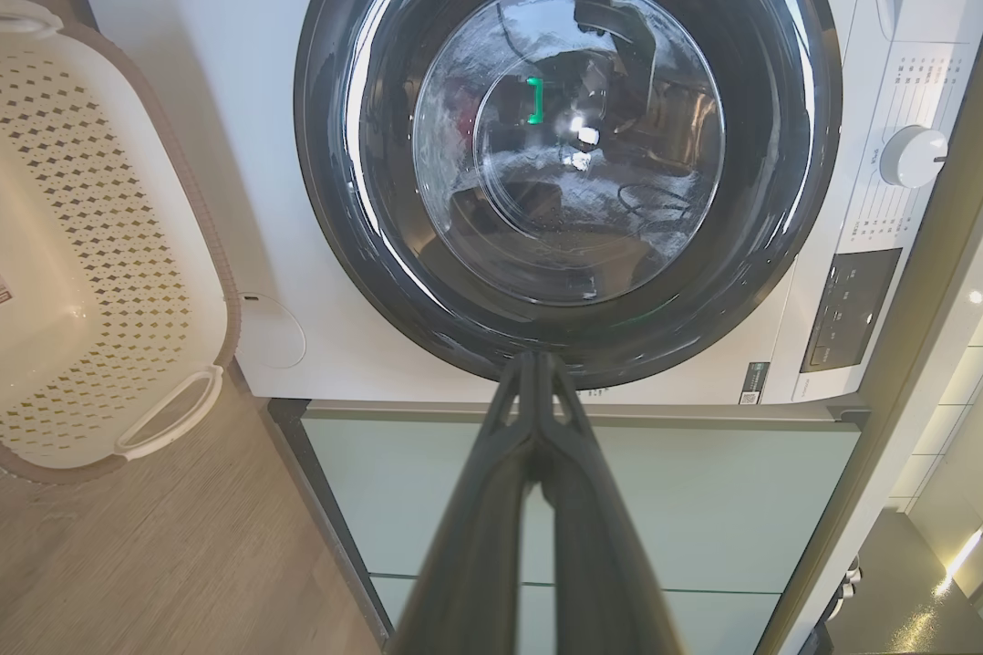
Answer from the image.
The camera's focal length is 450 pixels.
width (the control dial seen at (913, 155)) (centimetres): 6
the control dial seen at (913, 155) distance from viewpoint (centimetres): 41
